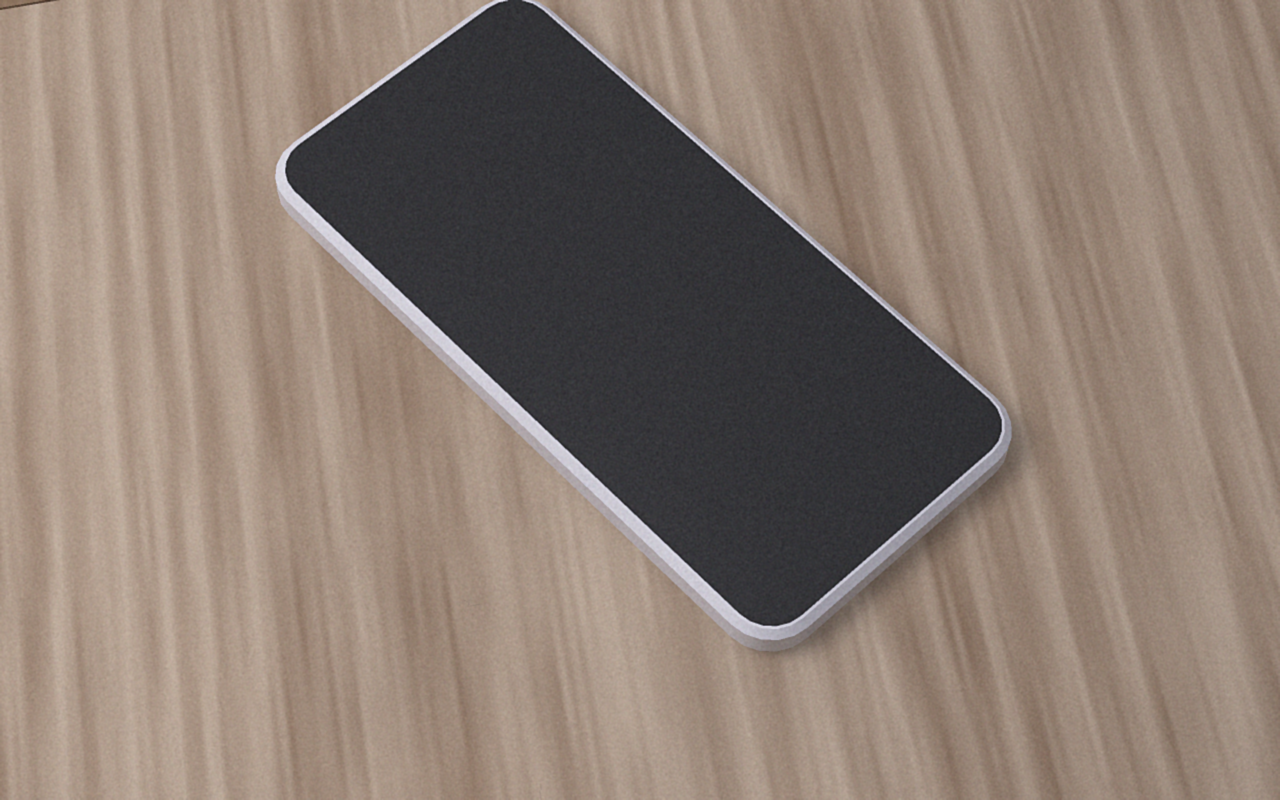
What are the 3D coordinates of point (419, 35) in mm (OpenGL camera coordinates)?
(-46, 77, -588)

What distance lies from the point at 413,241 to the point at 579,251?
0.108 feet

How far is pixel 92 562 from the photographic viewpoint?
525mm

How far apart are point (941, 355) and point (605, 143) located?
8.2cm

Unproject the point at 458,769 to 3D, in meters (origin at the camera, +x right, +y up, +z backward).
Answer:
(-0.033, -0.067, -0.505)

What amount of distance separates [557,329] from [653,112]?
5.5 cm

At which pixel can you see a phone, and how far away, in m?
[646, 320], 0.544 m

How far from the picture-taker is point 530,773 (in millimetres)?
505

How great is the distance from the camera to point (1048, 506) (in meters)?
0.534

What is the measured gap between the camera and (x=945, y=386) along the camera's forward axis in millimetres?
538

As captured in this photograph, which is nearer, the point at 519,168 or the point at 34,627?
the point at 34,627

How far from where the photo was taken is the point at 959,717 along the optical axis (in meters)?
0.512

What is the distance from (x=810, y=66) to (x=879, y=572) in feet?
0.392

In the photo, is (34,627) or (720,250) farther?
(720,250)

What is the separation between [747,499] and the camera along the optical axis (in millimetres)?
525

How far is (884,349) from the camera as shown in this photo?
0.542 m

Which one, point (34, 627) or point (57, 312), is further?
point (57, 312)

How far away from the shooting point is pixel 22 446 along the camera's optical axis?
0.537 meters
